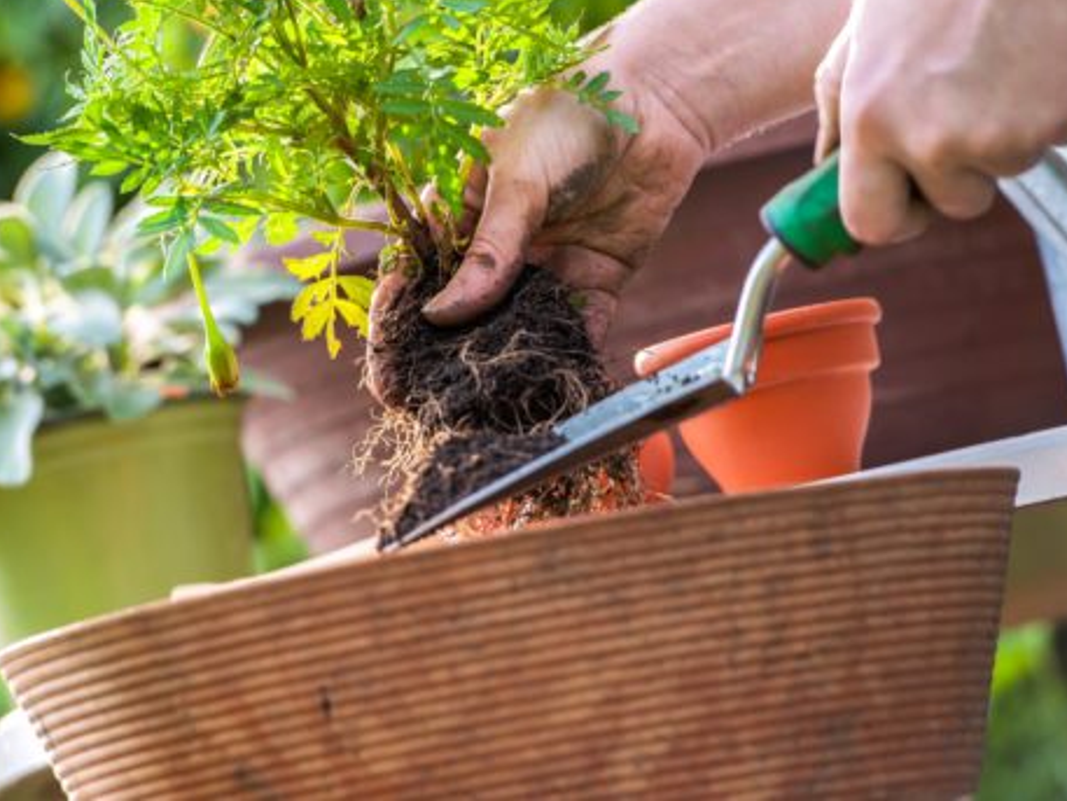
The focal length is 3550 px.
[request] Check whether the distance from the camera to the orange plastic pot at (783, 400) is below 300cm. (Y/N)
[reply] Y
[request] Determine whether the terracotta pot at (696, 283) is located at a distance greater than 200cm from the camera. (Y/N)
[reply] N
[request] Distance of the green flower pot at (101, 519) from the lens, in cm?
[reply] 185cm
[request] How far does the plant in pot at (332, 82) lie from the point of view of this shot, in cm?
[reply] 124cm
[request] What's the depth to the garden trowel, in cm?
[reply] 115cm
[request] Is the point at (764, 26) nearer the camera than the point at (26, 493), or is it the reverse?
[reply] the point at (764, 26)
